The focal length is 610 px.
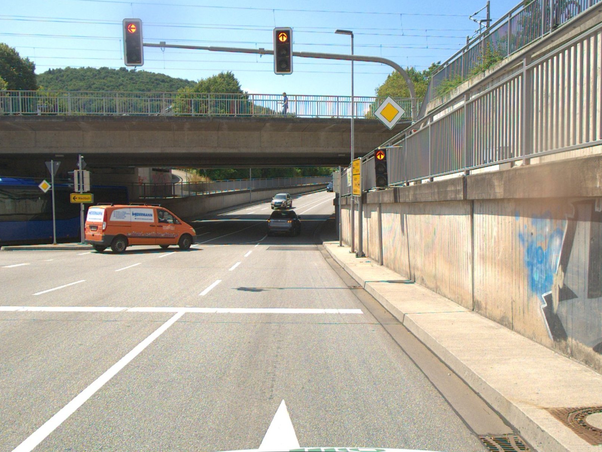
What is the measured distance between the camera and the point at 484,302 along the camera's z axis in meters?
8.87

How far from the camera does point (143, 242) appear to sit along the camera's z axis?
25.8m

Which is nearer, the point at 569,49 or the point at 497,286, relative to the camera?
the point at 569,49

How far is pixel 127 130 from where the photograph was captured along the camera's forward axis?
34.2 meters

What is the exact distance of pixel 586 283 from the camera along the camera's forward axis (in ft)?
19.0

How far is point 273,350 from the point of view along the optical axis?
7209 millimetres

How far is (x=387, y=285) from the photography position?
12568 mm

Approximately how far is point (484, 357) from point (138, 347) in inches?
155

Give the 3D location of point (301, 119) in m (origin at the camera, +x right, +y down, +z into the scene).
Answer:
(0.02, -5.66, 33.79)

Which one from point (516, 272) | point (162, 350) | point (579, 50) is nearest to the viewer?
point (579, 50)

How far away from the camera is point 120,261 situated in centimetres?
2092

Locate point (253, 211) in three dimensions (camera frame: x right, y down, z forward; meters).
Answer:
(-5.22, -1.55, 66.31)

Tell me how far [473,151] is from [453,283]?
2343mm

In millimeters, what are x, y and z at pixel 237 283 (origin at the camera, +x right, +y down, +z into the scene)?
(-1528, 1295, 14548)

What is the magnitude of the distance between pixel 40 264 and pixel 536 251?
55.6 ft

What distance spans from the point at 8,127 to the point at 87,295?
23.6 m

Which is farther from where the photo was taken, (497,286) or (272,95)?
(272,95)

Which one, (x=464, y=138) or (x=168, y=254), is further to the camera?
(x=168, y=254)

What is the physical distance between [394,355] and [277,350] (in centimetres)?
139

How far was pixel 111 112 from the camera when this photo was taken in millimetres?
35341

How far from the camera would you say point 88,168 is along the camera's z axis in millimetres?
45036

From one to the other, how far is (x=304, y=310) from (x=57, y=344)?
4114mm

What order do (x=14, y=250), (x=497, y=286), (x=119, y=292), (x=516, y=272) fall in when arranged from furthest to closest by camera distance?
(x=14, y=250) → (x=119, y=292) → (x=497, y=286) → (x=516, y=272)
